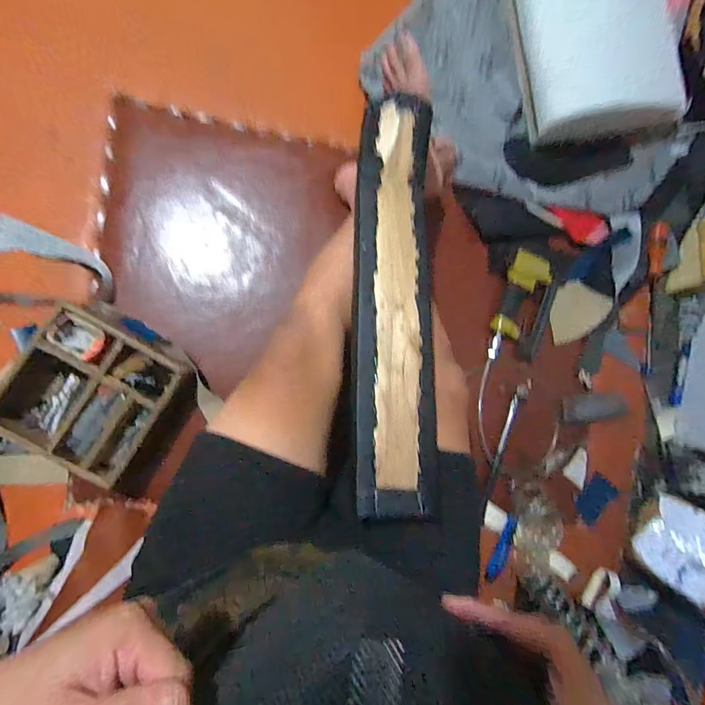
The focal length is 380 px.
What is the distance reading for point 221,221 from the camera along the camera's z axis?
72.6cm

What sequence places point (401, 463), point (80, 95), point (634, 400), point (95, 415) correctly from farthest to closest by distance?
point (634, 400) > point (80, 95) > point (95, 415) > point (401, 463)

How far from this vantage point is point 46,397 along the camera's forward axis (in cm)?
64.4

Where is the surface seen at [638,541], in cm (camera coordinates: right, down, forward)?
(56.0, 37.0, 75.2)

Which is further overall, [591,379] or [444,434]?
[591,379]

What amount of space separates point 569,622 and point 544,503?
0.209 metres

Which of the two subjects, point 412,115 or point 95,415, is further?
point 95,415

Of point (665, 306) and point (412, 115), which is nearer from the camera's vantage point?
point (412, 115)

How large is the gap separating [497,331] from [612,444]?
14.78 inches

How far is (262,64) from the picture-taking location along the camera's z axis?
86.9cm

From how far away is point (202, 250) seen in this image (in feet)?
2.356

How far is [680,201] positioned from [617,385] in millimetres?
420

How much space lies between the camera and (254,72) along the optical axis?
86.5cm

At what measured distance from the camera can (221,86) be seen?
2.746 feet

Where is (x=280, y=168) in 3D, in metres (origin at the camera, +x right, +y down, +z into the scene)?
(-0.143, -0.364, 0.763)

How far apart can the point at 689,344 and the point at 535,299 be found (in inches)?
14.40

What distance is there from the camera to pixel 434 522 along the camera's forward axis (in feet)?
1.520

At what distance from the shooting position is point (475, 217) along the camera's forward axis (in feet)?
2.647

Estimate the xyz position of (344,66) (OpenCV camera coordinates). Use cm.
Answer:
(-1.8, -66.4, 89.4)

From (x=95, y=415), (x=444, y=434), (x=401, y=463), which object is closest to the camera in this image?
(x=401, y=463)

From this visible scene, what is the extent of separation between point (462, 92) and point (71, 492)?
3.580ft

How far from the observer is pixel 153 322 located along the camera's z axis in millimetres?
686

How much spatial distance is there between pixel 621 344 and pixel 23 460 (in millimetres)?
1167
